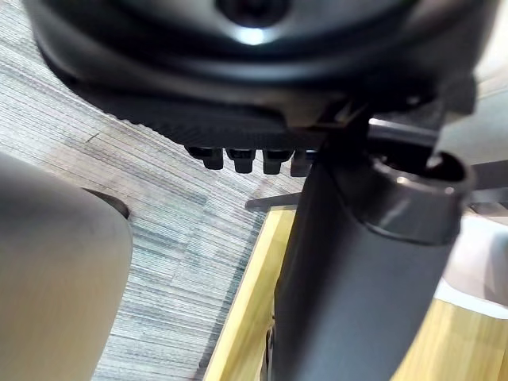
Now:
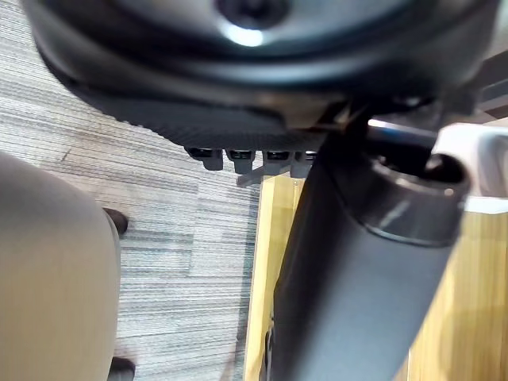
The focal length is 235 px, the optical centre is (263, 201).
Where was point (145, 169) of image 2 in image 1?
[161, 170]
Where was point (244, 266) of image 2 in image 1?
[229, 290]
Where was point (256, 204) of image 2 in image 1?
[258, 231]
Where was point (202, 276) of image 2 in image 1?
[183, 289]
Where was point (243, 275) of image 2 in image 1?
[224, 300]
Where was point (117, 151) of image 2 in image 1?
[140, 146]
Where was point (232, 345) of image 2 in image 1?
[191, 371]
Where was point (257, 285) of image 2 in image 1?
[235, 313]
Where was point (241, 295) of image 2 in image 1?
[216, 320]
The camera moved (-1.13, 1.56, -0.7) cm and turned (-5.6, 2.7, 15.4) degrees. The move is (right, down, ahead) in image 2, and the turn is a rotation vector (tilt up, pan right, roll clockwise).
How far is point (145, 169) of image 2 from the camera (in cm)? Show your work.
Match in image 1: (161, 170)
Lens distortion: small
Corrected for the turn = (161, 170) rotated by (5.6, -2.7, -15.4) degrees = (138, 177)
Parallax in y = 177 − 169 = 8 px, too small to triangulate
Estimated depth ≈ 50.9 cm
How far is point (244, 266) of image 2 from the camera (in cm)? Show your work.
Match in image 1: (229, 290)
Lens distortion: small
Corrected for the turn = (229, 290) rotated by (5.6, -2.7, -15.4) degrees = (240, 272)
Parallax in y = 272 − 266 = 6 px, too small to triangulate
Estimated depth ≈ 60.3 cm
